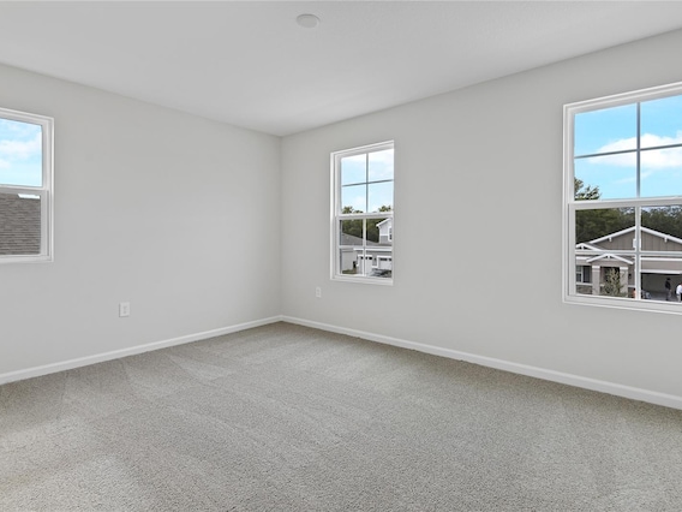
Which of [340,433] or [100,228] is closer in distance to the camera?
[340,433]

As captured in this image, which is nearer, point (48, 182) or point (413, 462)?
point (413, 462)

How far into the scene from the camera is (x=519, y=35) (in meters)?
2.58

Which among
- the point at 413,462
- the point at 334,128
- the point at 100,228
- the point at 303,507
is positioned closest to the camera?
the point at 303,507

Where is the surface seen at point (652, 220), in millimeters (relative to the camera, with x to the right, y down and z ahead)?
(2185, -248, 2632)

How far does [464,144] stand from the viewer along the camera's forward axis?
3477mm

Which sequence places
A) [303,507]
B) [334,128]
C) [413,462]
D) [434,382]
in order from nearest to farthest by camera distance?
[303,507], [413,462], [434,382], [334,128]

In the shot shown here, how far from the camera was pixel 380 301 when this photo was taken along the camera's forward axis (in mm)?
4203

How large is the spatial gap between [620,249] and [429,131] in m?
1.91

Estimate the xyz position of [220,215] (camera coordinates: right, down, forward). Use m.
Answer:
(-1.40, -0.47, 4.55)

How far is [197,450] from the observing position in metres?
2.11

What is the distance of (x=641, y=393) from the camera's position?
2621 mm

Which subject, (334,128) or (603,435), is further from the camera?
(334,128)

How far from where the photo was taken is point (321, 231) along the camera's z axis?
4.80 meters

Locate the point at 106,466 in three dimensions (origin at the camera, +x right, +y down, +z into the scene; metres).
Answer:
(-1.17, 1.05, 1.96)

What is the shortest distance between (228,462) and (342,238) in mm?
3061

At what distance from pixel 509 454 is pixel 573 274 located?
161cm

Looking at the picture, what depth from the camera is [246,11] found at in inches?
92.3

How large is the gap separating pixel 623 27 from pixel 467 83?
117 cm

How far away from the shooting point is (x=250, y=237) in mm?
4883

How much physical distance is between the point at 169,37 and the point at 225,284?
268 centimetres

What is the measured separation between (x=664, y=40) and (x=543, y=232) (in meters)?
1.47

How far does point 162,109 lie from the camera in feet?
13.1
